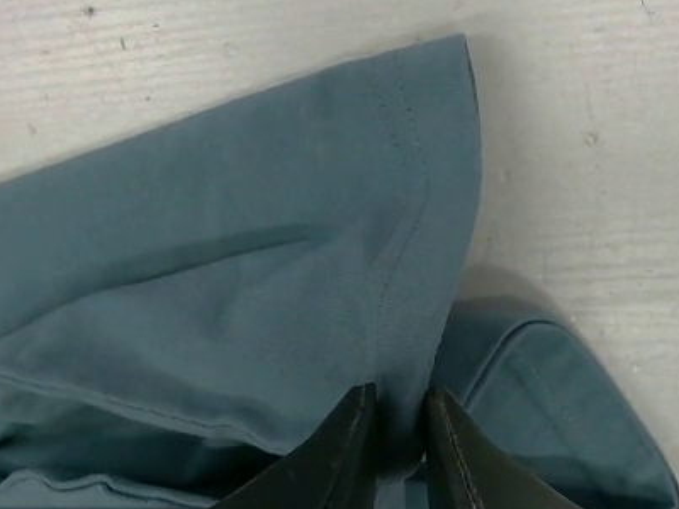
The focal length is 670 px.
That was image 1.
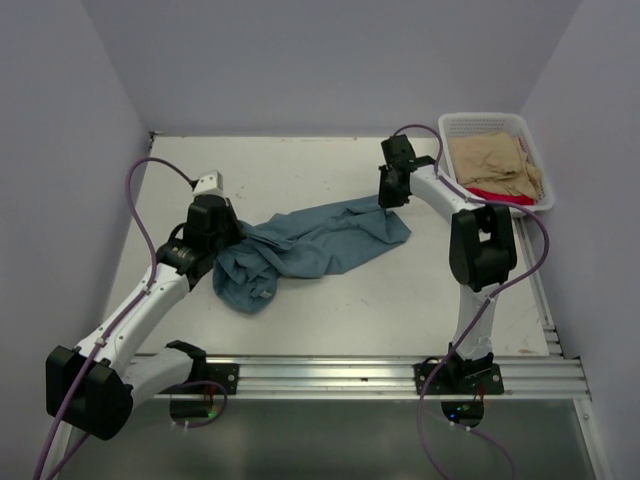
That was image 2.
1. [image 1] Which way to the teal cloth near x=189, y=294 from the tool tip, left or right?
Left
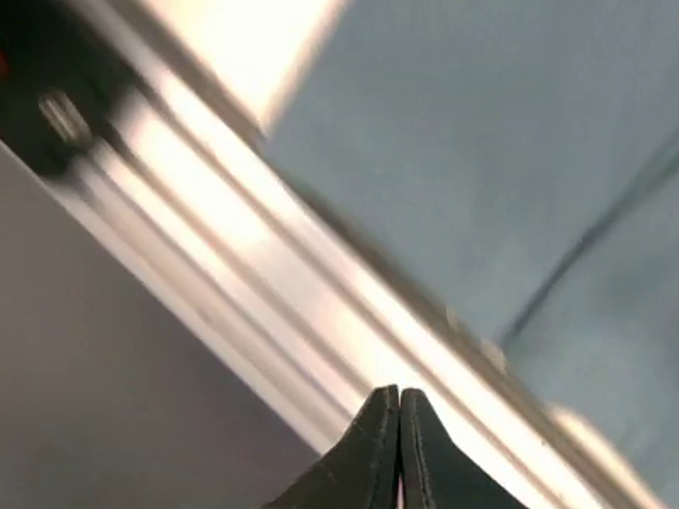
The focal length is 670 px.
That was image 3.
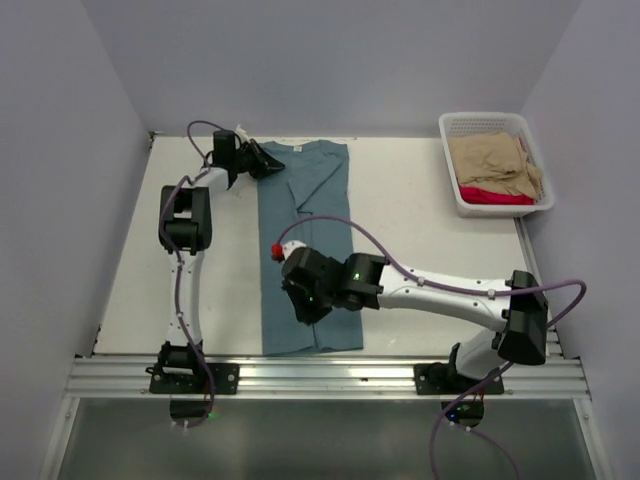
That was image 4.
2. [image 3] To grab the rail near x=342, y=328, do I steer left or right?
Left
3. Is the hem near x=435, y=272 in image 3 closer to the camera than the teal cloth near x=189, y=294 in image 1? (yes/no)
No
